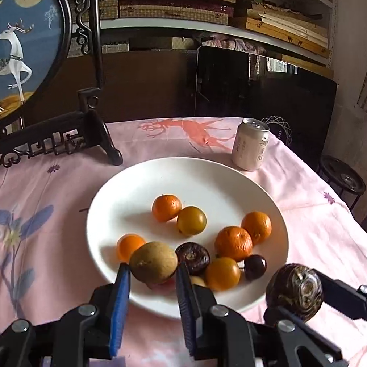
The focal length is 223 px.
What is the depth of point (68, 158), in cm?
41.5
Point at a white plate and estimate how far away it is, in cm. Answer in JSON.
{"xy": [199, 185], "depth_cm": 34.9}
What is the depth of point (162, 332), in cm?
20.0
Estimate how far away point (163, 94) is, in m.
0.982
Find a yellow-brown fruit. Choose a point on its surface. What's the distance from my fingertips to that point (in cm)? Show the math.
Where the fingertips would meet: pixel (151, 269), depth ≈ 13.1 cm
Yellow-brown fruit: pixel (152, 263), depth ≈ 11.4 cm
Forward = object depth − fingertip depth = 11.4 − 13.1 = -1.7 cm
Right of the fingertips ≈ 0.1 cm
Down from the fingertips ≈ -0.8 cm
Total distance = √(forward² + right² + down²) = √((-1.7)² + 0.1² + (-0.8)²) = 1.9 cm
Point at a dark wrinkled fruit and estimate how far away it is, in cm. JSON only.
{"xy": [295, 287], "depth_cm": 10.1}
